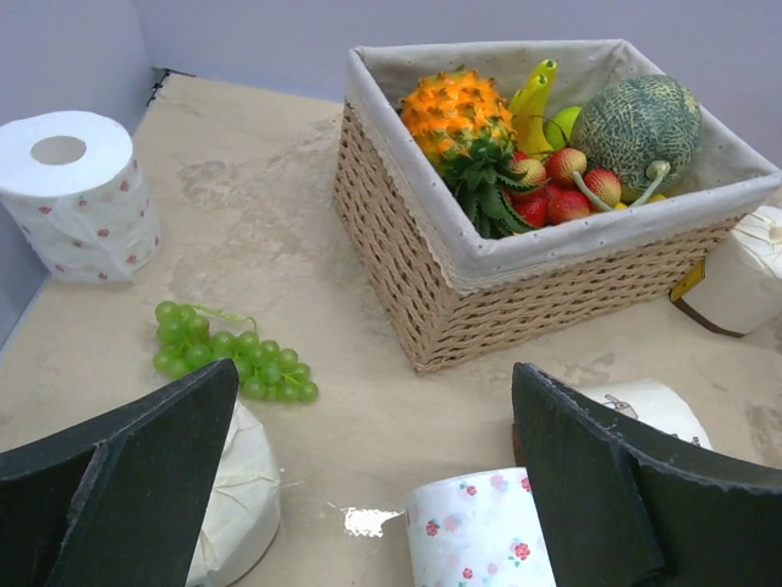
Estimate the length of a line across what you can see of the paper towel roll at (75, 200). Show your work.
Actual size ≈ 14.9 cm
Edges: (47, 114), (103, 281)
Size in the image = √((103 - 47)² + (281 - 114)²) = 176 px
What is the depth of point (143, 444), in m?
0.094
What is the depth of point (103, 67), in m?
0.555
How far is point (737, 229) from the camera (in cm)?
49.5
